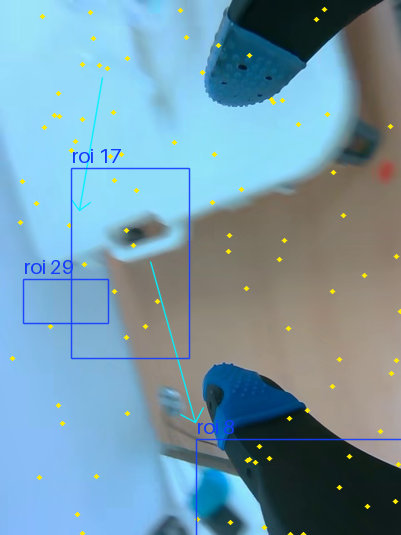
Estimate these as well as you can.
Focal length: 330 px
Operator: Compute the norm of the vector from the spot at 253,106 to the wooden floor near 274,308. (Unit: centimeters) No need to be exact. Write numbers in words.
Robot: thirty-six centimetres
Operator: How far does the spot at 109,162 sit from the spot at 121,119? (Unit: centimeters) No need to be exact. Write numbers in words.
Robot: six centimetres
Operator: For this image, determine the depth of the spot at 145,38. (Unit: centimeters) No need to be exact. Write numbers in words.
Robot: thirty-five centimetres
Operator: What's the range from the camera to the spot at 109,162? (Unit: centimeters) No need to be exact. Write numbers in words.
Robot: forty-two centimetres
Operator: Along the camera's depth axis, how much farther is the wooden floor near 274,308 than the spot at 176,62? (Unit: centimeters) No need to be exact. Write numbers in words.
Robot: twenty-three centimetres
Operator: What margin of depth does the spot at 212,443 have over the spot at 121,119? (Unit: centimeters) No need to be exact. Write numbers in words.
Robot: thirty-four centimetres
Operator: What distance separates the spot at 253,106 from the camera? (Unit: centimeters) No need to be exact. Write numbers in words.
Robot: twenty-eight centimetres
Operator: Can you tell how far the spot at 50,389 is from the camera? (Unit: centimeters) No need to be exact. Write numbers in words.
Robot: sixty-eight centimetres
